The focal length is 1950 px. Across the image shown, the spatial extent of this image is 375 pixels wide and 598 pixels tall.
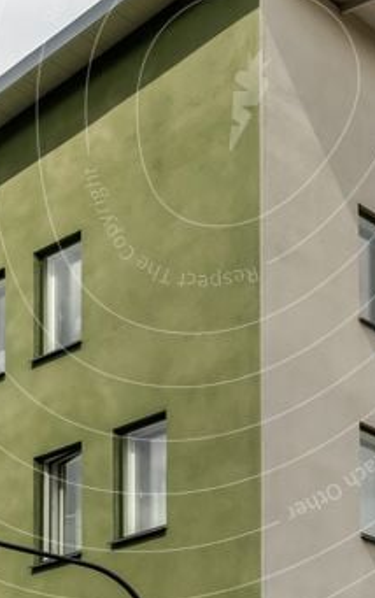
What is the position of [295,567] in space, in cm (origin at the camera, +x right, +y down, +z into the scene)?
(143, 355, 2619)

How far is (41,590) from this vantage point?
29.3 m

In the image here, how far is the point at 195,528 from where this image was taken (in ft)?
87.9

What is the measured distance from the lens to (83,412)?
2933 cm

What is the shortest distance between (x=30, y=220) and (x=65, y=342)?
237cm

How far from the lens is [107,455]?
28.6m

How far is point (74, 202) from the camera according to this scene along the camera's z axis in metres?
30.5

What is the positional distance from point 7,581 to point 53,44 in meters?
8.24

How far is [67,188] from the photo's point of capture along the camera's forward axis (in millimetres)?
30765

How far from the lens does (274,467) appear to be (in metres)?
26.3

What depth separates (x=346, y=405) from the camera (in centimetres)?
2791

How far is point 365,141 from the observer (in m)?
29.4

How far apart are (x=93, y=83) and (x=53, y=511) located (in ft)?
21.9

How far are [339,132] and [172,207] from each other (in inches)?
108

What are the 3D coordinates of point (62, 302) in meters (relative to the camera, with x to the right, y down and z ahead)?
(-1.96, 0.05, 30.64)

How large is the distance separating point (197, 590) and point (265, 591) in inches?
47.5

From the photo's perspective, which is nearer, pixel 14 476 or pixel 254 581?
pixel 254 581

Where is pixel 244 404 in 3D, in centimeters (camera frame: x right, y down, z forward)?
(77, 142, 2654)

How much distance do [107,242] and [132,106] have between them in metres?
2.16
